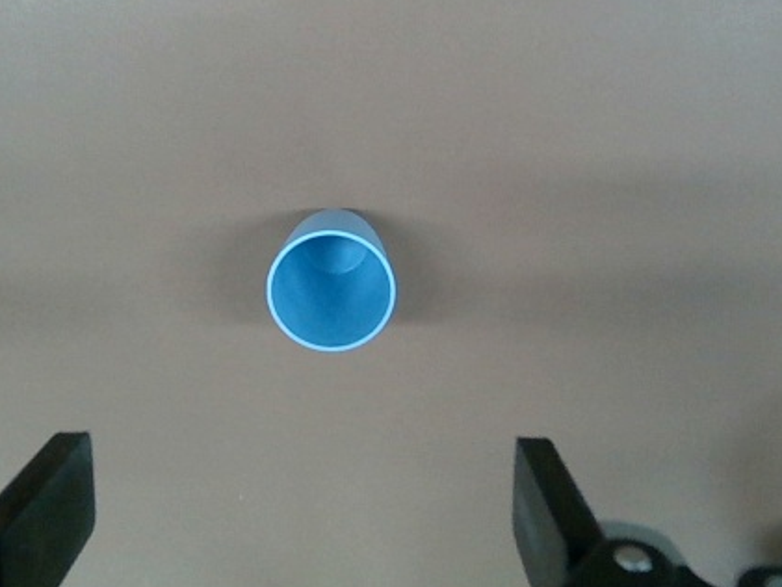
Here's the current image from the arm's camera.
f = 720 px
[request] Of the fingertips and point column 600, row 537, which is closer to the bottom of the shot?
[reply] point column 600, row 537
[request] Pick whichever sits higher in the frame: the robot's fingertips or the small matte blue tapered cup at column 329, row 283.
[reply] the small matte blue tapered cup at column 329, row 283
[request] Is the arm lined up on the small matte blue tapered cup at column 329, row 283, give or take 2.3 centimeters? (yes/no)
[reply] no
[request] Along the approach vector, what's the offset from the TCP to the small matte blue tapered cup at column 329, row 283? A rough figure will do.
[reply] 36 centimeters
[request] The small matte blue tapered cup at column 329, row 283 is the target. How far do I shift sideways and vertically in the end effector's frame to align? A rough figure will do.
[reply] left by 1 centimeter; down by 5 centimeters
